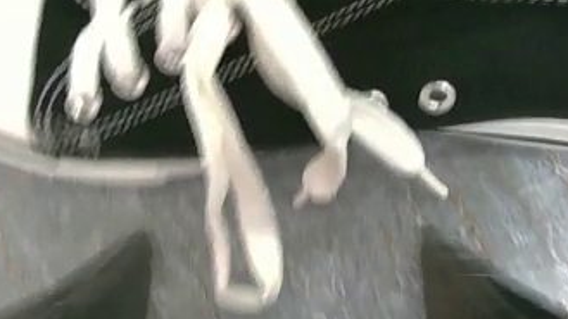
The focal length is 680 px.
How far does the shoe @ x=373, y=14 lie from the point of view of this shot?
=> 16.3 cm
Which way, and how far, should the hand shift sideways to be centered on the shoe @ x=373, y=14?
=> Right by 2.1 cm
